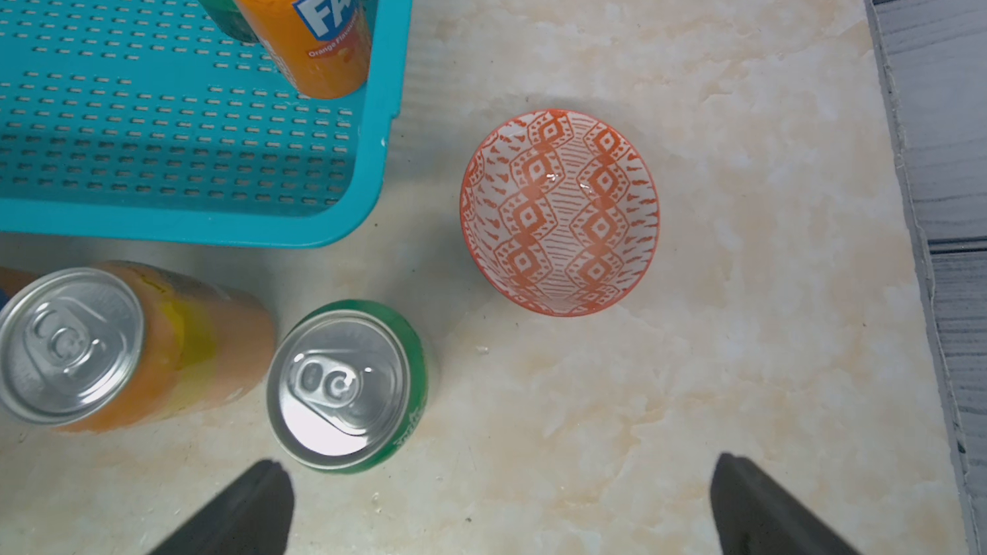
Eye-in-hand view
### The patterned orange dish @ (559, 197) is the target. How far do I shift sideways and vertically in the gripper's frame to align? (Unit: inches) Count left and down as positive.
(-1.4, 1.5)

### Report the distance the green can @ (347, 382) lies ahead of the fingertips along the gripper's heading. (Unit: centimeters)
6.3

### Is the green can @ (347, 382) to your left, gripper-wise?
yes

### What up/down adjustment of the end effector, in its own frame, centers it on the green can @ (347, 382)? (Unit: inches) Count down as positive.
1.7

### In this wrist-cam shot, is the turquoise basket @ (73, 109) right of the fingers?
no

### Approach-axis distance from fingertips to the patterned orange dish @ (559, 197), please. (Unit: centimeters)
21.0

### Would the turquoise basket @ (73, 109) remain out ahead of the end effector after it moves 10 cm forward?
yes

